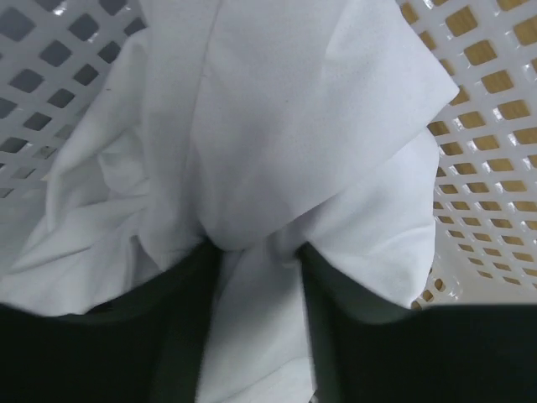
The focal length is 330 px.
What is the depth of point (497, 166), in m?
0.128
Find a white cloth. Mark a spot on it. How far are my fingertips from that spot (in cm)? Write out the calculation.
Where the fingertips would meet: pixel (256, 247), depth ~ 14.9 cm
White cloth: pixel (256, 125), depth ~ 10.2 cm
Forward = object depth - fingertip depth = 10.2 - 14.9 = -4.7 cm
Right of the fingertips ~ 0.2 cm
Down from the fingertips ~ -4.4 cm
Distance = sqrt(forward**2 + right**2 + down**2) = sqrt((-4.7)**2 + 0.2**2 + (-4.4)**2) = 6.4 cm
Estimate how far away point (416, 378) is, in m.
0.034
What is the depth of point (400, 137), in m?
0.109
